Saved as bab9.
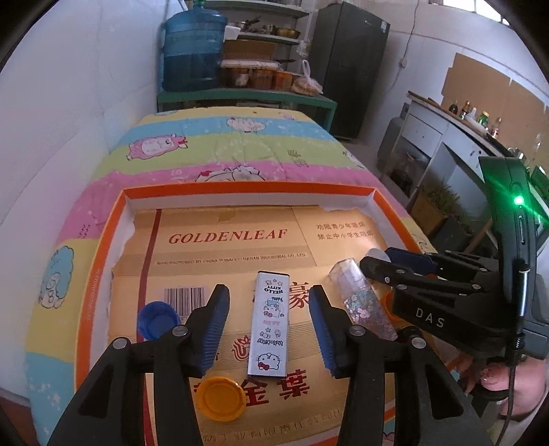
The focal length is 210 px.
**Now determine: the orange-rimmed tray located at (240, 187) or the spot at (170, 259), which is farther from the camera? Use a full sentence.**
Seen from the camera, of the orange-rimmed tray located at (240, 187) and the spot at (170, 259) the further one is the orange-rimmed tray located at (240, 187).

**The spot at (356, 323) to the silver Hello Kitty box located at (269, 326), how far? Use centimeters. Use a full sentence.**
The silver Hello Kitty box located at (269, 326) lies at a distance from the spot at (356, 323) of about 7.2 cm.

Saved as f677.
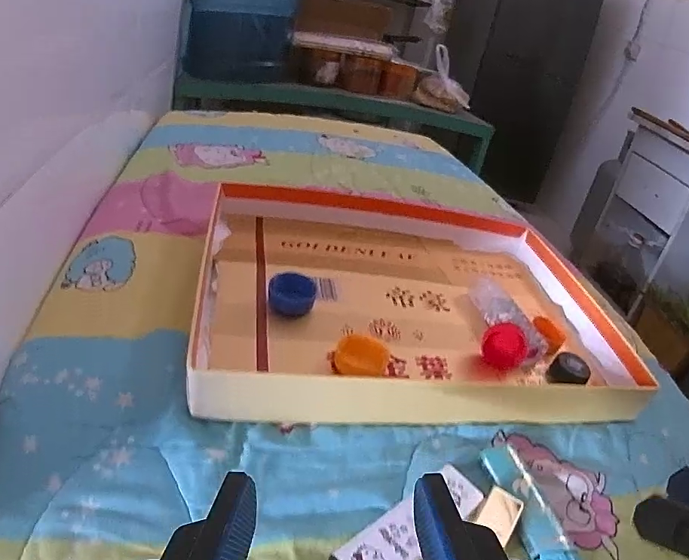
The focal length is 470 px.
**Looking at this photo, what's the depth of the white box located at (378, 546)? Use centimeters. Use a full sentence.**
From where the picture was taken, the white box located at (378, 546) is about 16.3 cm away.

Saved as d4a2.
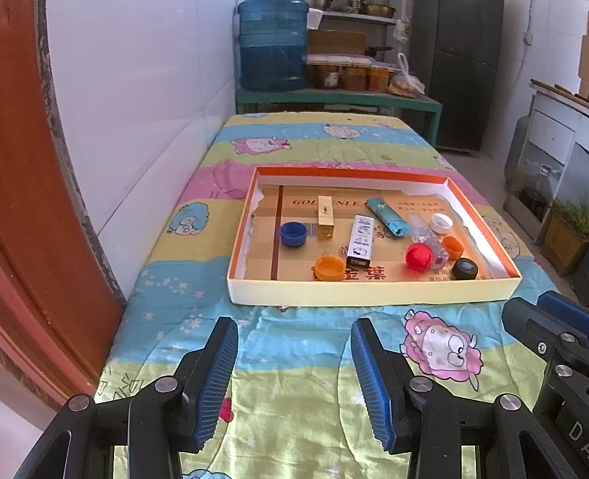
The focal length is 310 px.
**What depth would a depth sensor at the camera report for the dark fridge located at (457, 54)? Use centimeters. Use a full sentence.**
Measured from the camera, the dark fridge located at (457, 54) is 164.8 cm away.

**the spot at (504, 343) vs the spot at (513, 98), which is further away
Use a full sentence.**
Looking at the spot at (504, 343) and the spot at (513, 98), the one further back is the spot at (513, 98).

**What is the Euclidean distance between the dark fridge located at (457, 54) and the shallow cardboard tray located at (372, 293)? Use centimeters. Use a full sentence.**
The shallow cardboard tray located at (372, 293) lies at a distance from the dark fridge located at (457, 54) of about 221.0 cm.

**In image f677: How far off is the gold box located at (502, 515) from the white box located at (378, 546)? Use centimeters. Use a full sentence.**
A straight line from the white box located at (378, 546) to the gold box located at (502, 515) would be 6.0 cm long.

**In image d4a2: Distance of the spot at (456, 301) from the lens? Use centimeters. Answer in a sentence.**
The distance from the camera to the spot at (456, 301) comes out to 27.4 cm.

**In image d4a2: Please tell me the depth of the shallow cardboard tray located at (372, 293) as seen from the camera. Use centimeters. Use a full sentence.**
Looking through the camera, the shallow cardboard tray located at (372, 293) is about 26.4 cm away.

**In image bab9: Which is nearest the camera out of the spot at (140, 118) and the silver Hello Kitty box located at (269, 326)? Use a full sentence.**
Measured from the camera, the closer of the spot at (140, 118) and the silver Hello Kitty box located at (269, 326) is the silver Hello Kitty box located at (269, 326).

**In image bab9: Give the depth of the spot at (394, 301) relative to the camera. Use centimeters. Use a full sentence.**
The estimated depth of the spot at (394, 301) from the camera is 11.1 cm.

